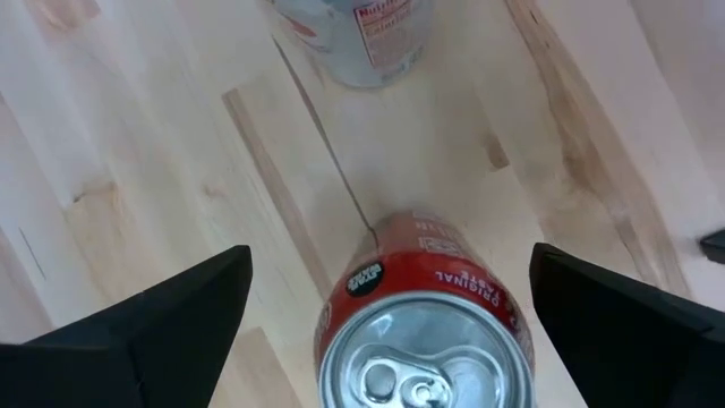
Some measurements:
1. camera to the red cola can near (425,339) distance pls
In inches, please. Number only.
3.7
2. Guess how far the point at (66,175) is from the lens. In inches, please. Number only.
9.3
3. Say which is nearer to the lens: the point at (84,130) or the point at (491,305).
point at (491,305)
4. what depth is the point at (315,180) at
In inches, please. Number only.
8.6
5. Checking: how far is the red cola can near (425,339) from the point at (32,329) (inches)? Number only.
11.5
6. What depth does the camera see the point at (17,279) at (inches)? Number only.
9.8
